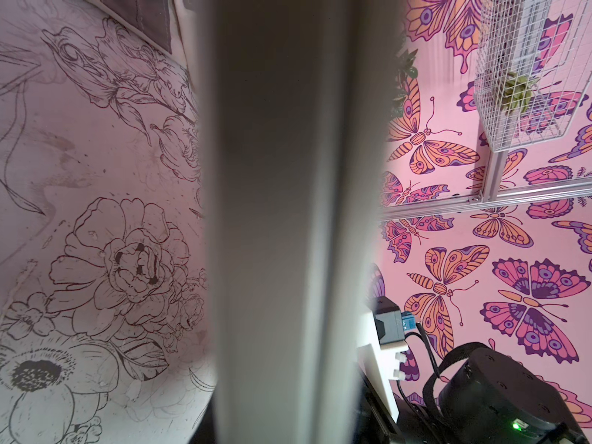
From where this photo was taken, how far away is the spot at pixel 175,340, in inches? Depth: 8 in.
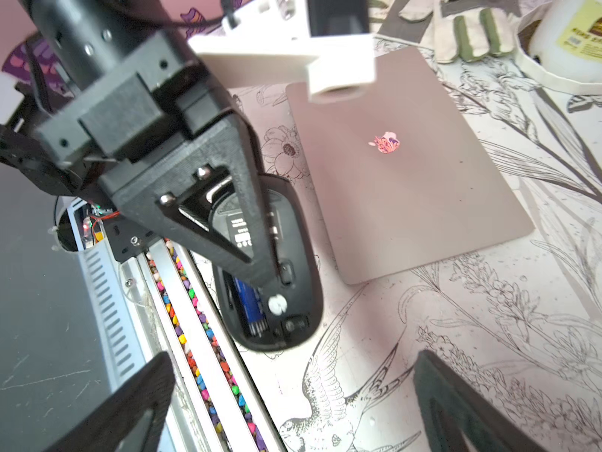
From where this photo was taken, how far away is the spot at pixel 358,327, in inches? Depth: 11 in.
